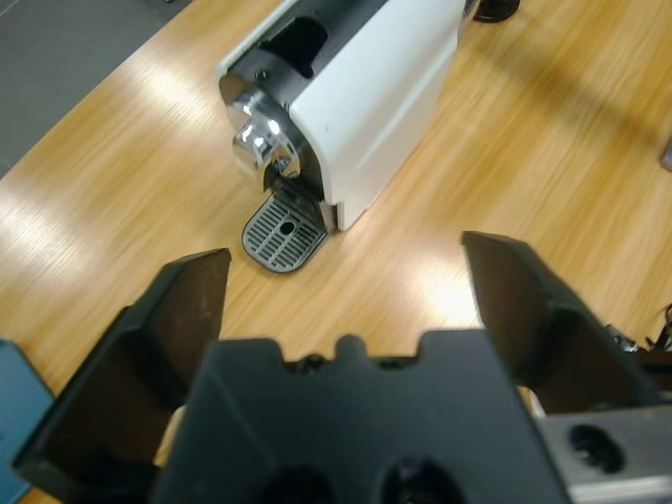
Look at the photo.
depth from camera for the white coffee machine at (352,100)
21.0 centimeters
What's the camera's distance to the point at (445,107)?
43.4 centimeters
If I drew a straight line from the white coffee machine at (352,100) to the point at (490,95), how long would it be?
33.4 centimeters
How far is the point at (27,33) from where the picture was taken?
138.1 centimeters
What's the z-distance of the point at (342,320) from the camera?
37.0 centimeters
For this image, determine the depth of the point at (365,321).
37.0 centimeters
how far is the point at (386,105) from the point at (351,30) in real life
5.7 centimeters
